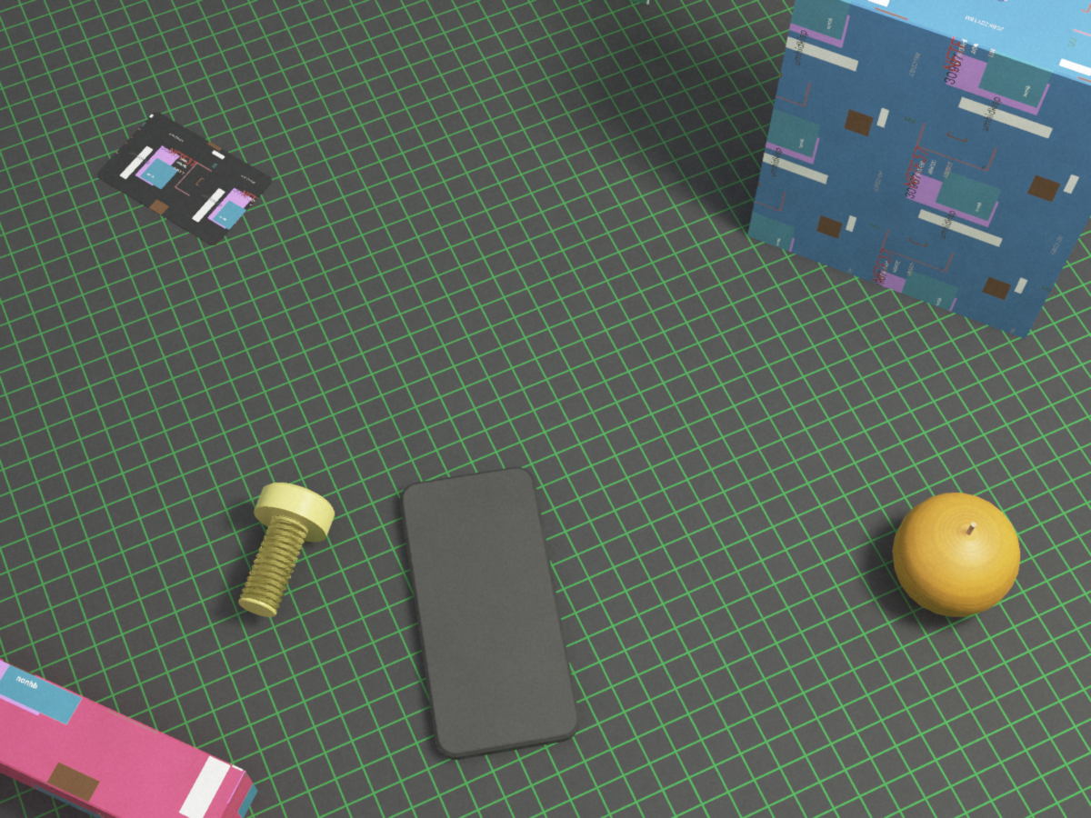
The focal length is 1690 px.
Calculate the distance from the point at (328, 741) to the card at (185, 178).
33.8 cm
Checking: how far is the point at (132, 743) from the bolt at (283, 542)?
12.0 cm
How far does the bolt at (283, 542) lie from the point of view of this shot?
82.4 cm
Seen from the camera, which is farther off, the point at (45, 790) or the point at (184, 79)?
the point at (184, 79)
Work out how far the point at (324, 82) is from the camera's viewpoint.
98.3 cm
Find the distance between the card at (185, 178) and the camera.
95.2 cm
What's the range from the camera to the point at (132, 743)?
76.8 cm
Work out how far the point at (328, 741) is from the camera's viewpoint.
80.8 cm
